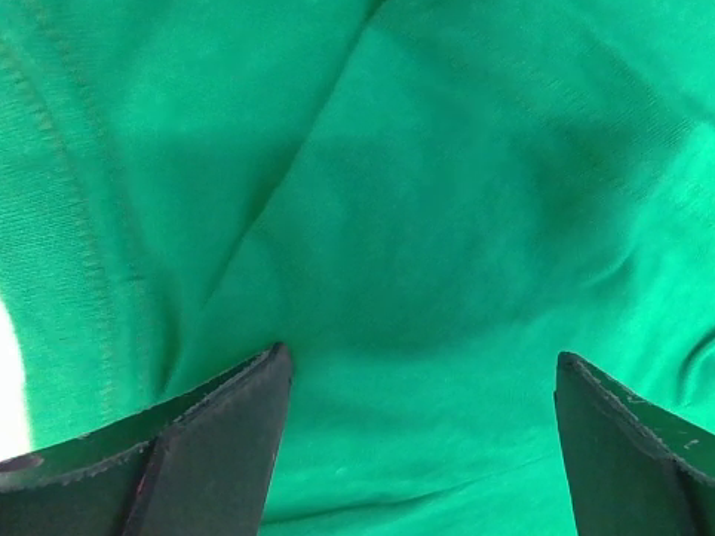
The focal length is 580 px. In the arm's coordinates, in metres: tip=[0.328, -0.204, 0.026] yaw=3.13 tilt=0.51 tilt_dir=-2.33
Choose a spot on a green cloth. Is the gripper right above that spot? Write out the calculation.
Green cloth: at (436, 162)
Going straight down, the gripper lands at: (406, 338)
Offset right in the picture ≈ 0.009 m
Offset up in the picture ≈ 0.048 m
Picture right, in the arm's axes = (cos(yaw), sin(yaw)) = (cos(3.13), sin(3.13)) = (-1.000, 0.012)
Picture up, in the arm's axes = (-sin(yaw), cos(yaw)) = (-0.012, -1.000)
Move = offset right × picture right + offset up × picture up = 0.009 × (-1.000, 0.012) + 0.048 × (-0.012, -1.000) = (-0.010, -0.048) m
Target = tip + move = (0.328, -0.204) + (-0.010, -0.048) = (0.318, -0.252) m
Distance to move = √((-0.010)² + (-0.048)²) = 0.049 m
Lined up (within 0.02 m)? 0.049 ≥ 0.02, so no
